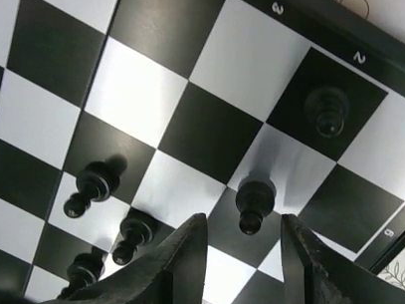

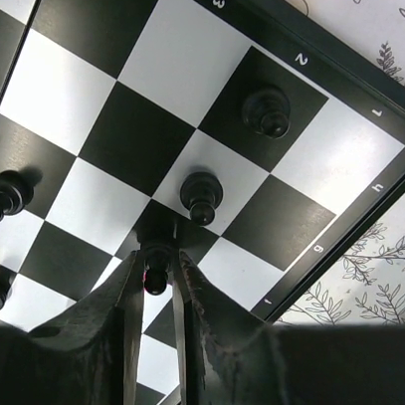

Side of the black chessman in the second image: left.
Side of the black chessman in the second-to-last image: left.
